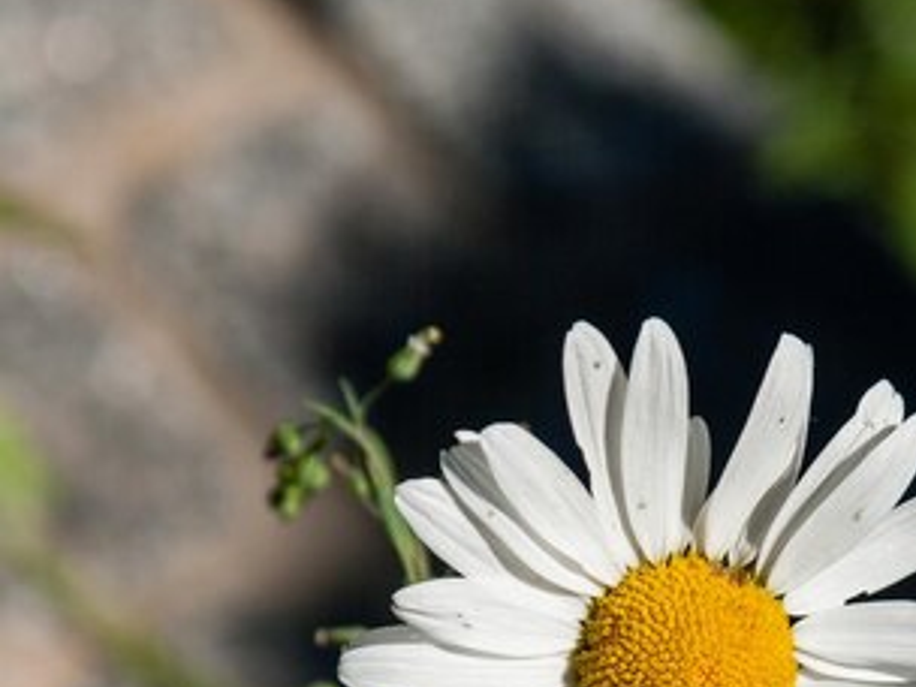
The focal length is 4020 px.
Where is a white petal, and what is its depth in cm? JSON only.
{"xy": [655, 444], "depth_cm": 28.4}
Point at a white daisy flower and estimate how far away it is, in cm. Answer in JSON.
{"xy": [679, 655], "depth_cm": 28.2}
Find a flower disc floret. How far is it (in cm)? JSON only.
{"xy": [685, 667], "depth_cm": 28.1}
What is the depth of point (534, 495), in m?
0.28
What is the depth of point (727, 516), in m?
0.29
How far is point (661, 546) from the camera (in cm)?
28.9
